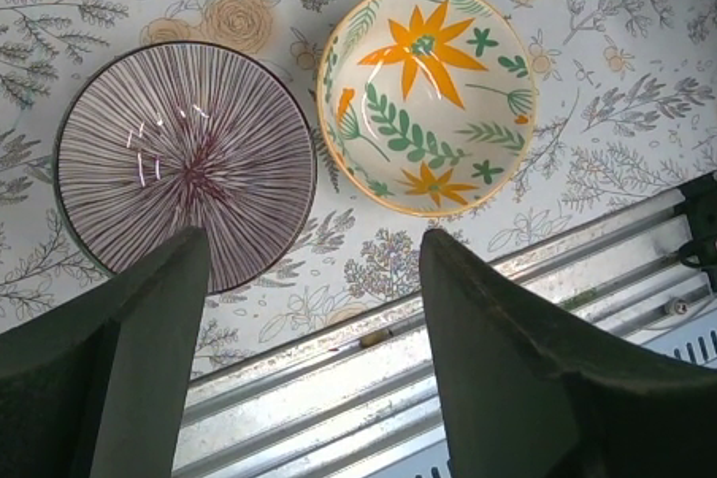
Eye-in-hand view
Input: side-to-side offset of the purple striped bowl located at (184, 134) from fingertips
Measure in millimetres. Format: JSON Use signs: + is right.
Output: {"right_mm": -68}
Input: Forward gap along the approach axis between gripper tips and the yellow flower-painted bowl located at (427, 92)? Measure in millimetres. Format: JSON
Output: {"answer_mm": 186}
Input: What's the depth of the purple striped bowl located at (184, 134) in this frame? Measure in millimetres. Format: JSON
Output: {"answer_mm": 314}
